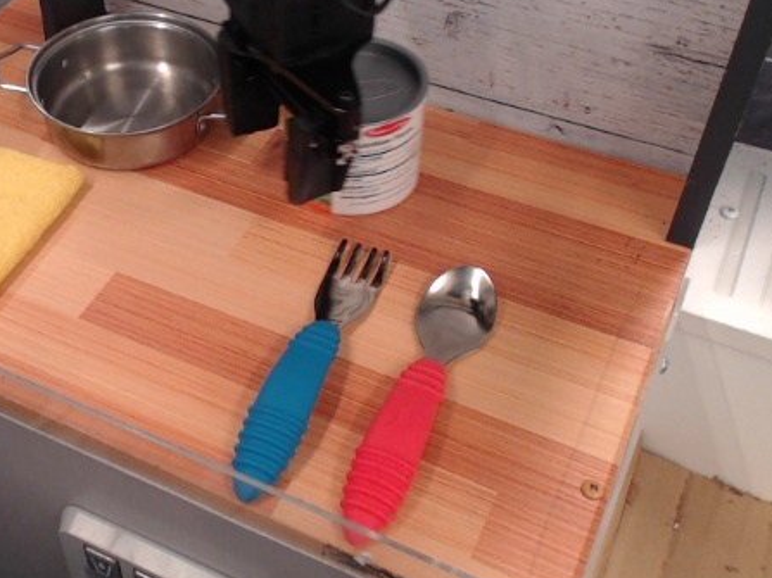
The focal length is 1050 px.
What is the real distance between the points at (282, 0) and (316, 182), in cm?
8.5
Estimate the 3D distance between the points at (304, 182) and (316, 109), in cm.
3.4
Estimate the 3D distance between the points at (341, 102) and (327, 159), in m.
0.034
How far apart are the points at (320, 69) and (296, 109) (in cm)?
2.6
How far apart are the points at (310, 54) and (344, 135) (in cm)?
3.8
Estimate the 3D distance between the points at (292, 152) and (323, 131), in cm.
2.0
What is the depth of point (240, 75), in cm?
47.4
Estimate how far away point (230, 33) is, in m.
0.467
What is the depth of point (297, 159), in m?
0.435
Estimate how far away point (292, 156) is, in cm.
43.9
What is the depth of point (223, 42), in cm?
46.6
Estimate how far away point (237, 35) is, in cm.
46.5
